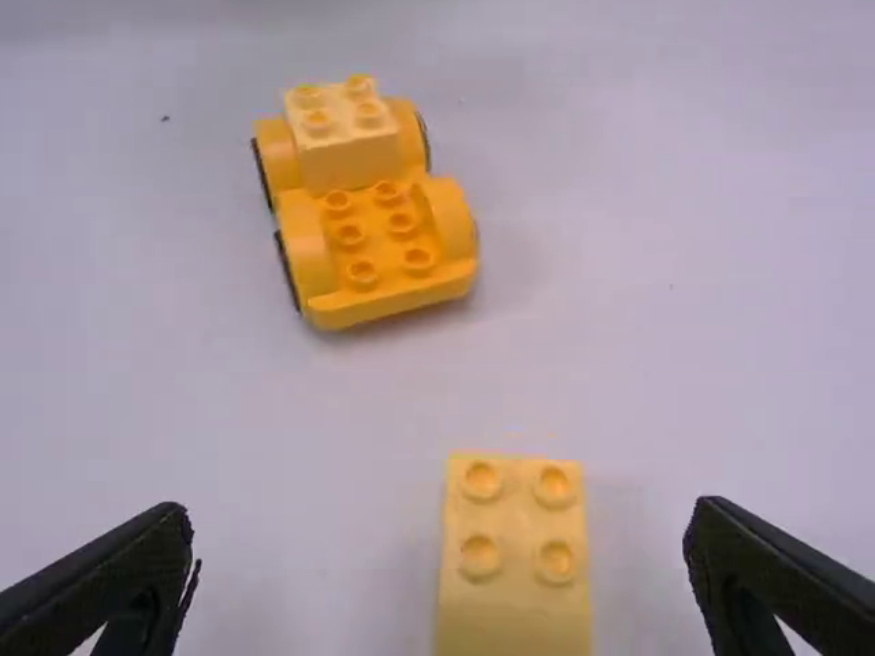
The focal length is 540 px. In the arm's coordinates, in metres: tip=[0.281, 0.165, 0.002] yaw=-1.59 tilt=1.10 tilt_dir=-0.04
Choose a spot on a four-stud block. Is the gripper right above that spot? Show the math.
Four-stud block: pixel (516, 574)
Spot straight below the gripper: (439, 559)
Offset right in the picture ~ 0.015 m
Offset up in the picture ~ -0.004 m
Picture right, in the arm's axes = (cos(yaw), sin(yaw)) = (cos(-1.59), sin(-1.59)) = (-0.019, -1.000)
Picture up, in the arm's axes = (-sin(yaw), cos(yaw)) = (1.000, -0.019)
Move = offset right * picture right + offset up * picture up = 0.015 * (-0.019, -1.000) + (-0.004) * (1.000, -0.019) = (-0.004, -0.015) m
New position = tip + move = (0.281, 0.165) + (-0.004, -0.015) = (0.277, 0.150) m
Distance to move = sqrt((-0.004)**2 + (-0.015)**2) = 0.016 m
Lined up (within 0.02 m)? 0.016 < 0.02, so yes
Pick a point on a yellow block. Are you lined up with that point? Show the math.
Yellow block: pixel (341, 133)
Spot straight below the gripper: (439, 559)
Offset right in the picture ~ -0.032 m
Offset up in the picture ~ 0.123 m
Picture right, in the arm's axes = (cos(yaw), sin(yaw)) = (cos(-1.59), sin(-1.59)) = (-0.019, -1.000)
Picture up, in the arm's axes = (-sin(yaw), cos(yaw)) = (1.000, -0.019)
Move = offset right * picture right + offset up * picture up = -0.032 * (-0.019, -1.000) + 0.123 * (1.000, -0.019) = (0.124, 0.030) m
New position = tip + move = (0.281, 0.165) + (0.124, 0.030) = (0.405, 0.195) m
Distance to move = sqrt(0.124**2 + 0.030**2) = 0.128 m
Lined up (within 0.02 m)? 0.128 >= 0.02, so no
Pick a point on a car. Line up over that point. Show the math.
Car: pixel (390, 253)
Spot straight below the gripper: (439, 559)
Offset right in the picture ~ -0.016 m
Offset up in the picture ~ 0.090 m
Picture right, in the arm's axes = (cos(yaw), sin(yaw)) = (cos(-1.59), sin(-1.59)) = (-0.019, -1.000)
Picture up, in the arm's axes = (-sin(yaw), cos(yaw)) = (1.000, -0.019)
Move = offset right * picture right + offset up * picture up = -0.016 * (-0.019, -1.000) + 0.090 * (1.000, -0.019) = (0.090, 0.014) m
New position = tip + move = (0.281, 0.165) + (0.090, 0.014) = (0.371, 0.179) m
Distance to move = sqrt(0.090**2 + 0.014**2) = 0.091 m
Lined up before moving (within 0.02 m)? 0.091 >= 0.02, so no
